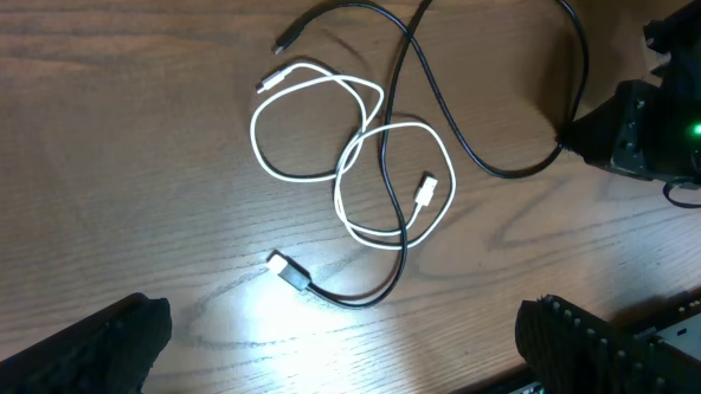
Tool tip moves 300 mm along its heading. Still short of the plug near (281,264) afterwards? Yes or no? No
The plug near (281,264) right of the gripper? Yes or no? No
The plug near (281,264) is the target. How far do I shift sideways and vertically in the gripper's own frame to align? 55 mm to the left, 134 mm down
